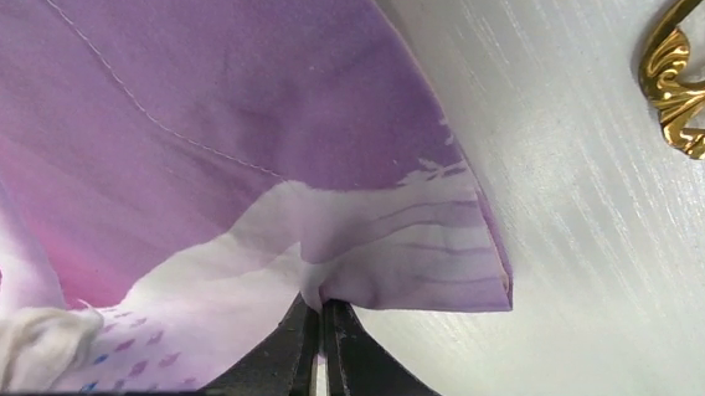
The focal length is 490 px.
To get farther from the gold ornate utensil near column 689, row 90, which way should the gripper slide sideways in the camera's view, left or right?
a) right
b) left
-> b) left
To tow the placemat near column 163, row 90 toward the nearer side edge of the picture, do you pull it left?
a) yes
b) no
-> a) yes
